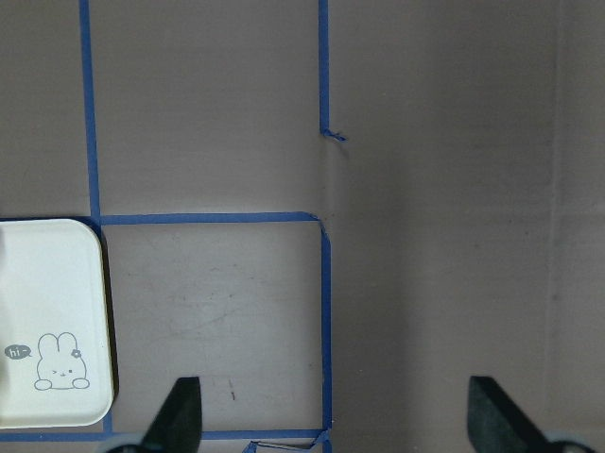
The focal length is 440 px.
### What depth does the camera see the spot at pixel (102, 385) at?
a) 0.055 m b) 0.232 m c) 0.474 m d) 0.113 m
c) 0.474 m

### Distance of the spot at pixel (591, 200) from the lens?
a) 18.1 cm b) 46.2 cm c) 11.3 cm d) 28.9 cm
b) 46.2 cm

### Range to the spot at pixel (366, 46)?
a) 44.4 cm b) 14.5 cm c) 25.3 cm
a) 44.4 cm

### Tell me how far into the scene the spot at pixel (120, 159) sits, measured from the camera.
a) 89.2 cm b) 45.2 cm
b) 45.2 cm

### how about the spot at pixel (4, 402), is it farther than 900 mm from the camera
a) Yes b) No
b) No

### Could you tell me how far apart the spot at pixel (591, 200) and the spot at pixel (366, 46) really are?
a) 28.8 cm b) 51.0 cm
a) 28.8 cm

